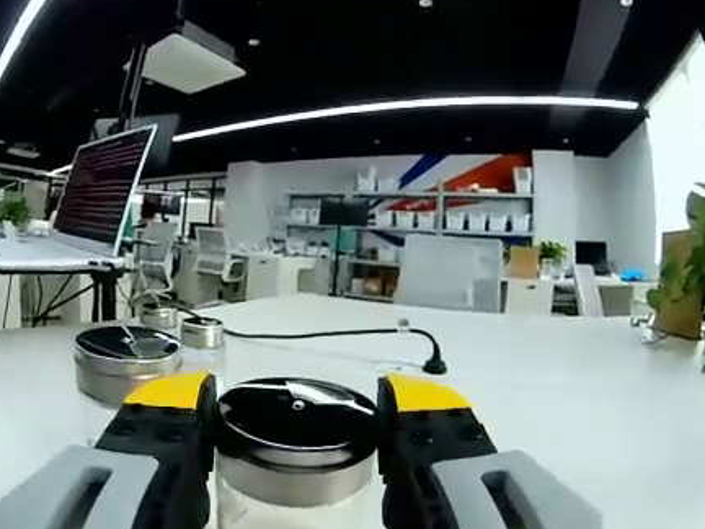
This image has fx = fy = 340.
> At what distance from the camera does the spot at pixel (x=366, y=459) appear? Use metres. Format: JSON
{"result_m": 0.089}
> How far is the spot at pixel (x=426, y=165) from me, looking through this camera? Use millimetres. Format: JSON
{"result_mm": 5102}
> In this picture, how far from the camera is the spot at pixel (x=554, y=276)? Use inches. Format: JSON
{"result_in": 101.8}
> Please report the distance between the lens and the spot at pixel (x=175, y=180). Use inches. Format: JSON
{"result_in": 202.6}
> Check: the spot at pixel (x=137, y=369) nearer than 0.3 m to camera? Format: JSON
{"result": true}
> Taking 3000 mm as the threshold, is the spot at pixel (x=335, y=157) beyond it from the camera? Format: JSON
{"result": true}
